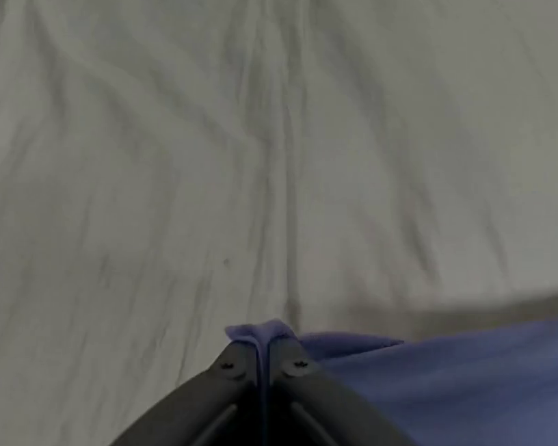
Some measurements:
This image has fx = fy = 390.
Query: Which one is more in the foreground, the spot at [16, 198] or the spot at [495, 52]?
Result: The spot at [16, 198].
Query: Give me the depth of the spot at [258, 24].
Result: 12.8 inches.
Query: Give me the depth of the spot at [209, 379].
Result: 3.4 inches.
